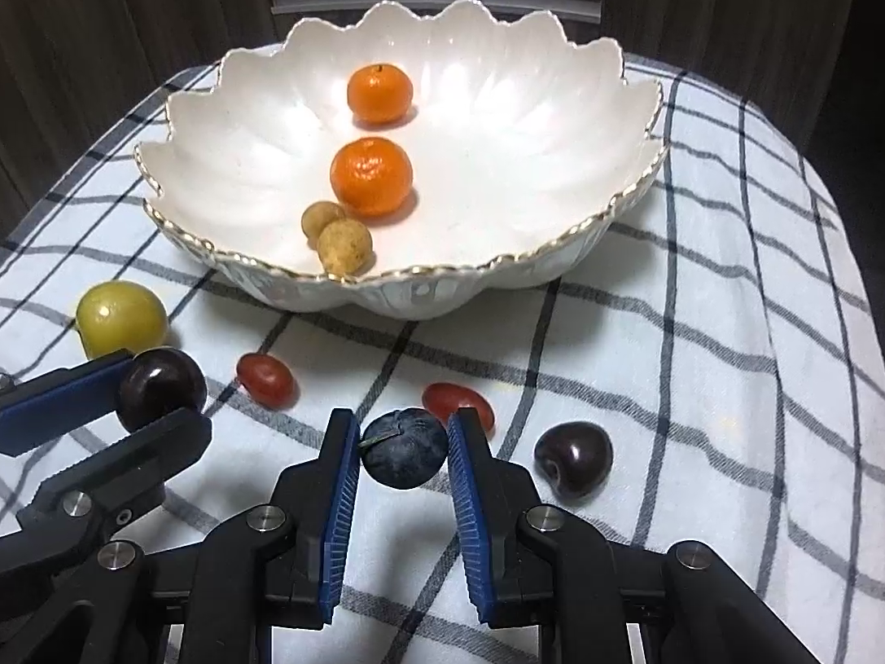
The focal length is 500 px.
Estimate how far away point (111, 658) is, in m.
0.044
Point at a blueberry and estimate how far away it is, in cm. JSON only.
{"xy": [404, 448], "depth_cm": 11.0}
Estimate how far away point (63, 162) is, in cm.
83.6
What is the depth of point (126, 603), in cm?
5.5
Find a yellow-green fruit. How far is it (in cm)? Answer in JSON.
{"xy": [122, 318], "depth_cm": 19.8}
